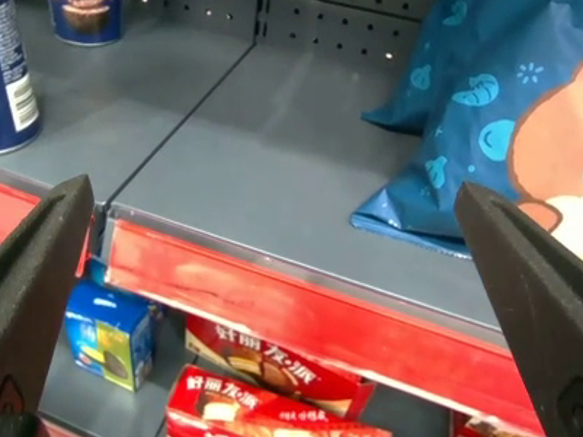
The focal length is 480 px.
The distance separating the surface at column 96, row 37 and the surface at column 106, row 366 is roughly 386 mm.
Measured point to point, the surface at column 342, row 18 and the surface at column 279, row 57 are 65 mm apart.
Comparing how far the surface at column 371, row 68 and the surface at column 60, row 76 are from the camera, the nearer is the surface at column 60, row 76.
Of the surface at column 336, row 318 and the surface at column 106, row 366, the lower depth value goes to the surface at column 336, row 318.
The surface at column 96, row 37 has a depth from the camera of 412 mm.
Seen from the camera, the surface at column 342, row 18 lies at a depth of 432 mm.
The distance of the surface at column 60, row 76 from the surface at column 336, row 318 is about 299 mm.
